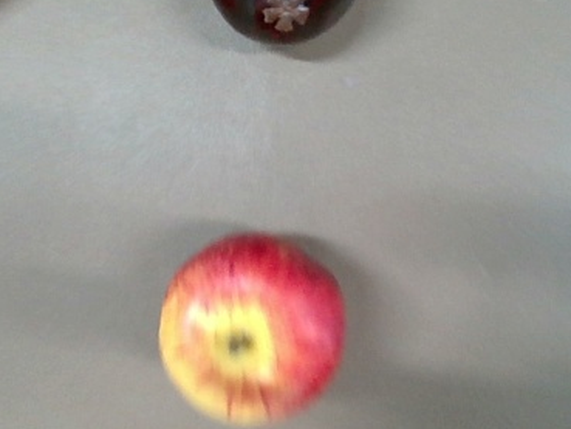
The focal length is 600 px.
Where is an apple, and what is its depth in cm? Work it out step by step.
Location: (254, 313)
Edges: (252, 233), (252, 425)
Size in the image = 425 - 233 = 192 px
True size: about 7.2 cm
Depth = focal length * true size / size in the image = 600 * 7.2 / 192 = 22.5 cm
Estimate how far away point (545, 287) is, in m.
0.258
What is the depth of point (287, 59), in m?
0.263
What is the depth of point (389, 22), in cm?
25.4
